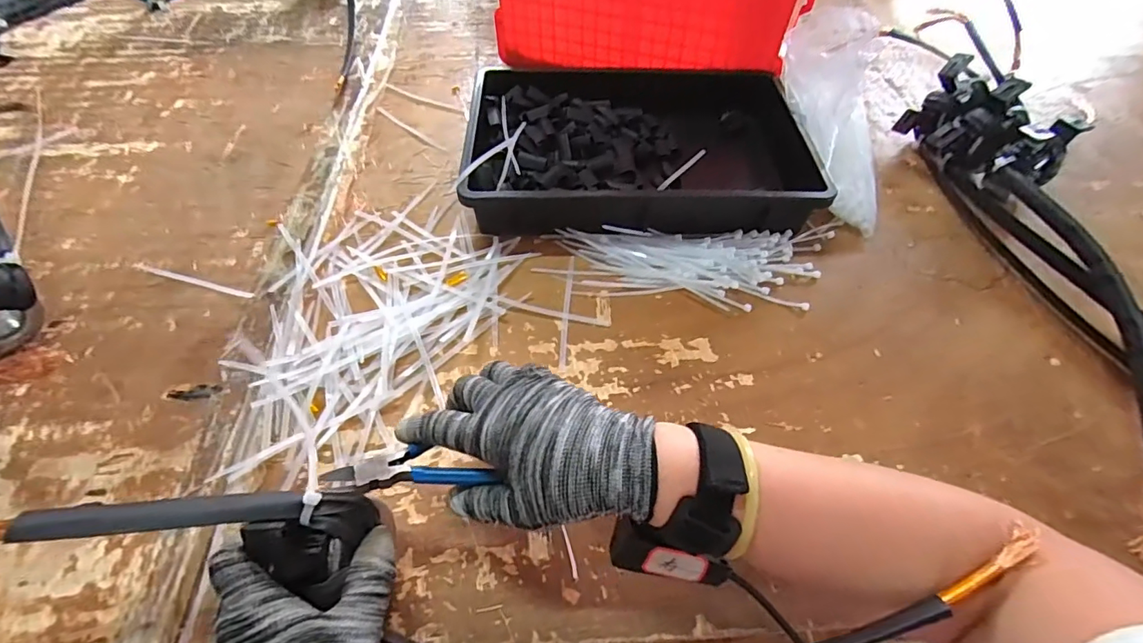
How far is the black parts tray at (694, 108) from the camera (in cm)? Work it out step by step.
Opposite edges: (456, 187), (834, 187)
True size ~ 44.3 cm
Size in the image = 834 - 456 = 378 px
Focal length ~ 510 px
Depth = focal length * true size / size in the image = 510 * 44.3 / 378 = 59.8 cm
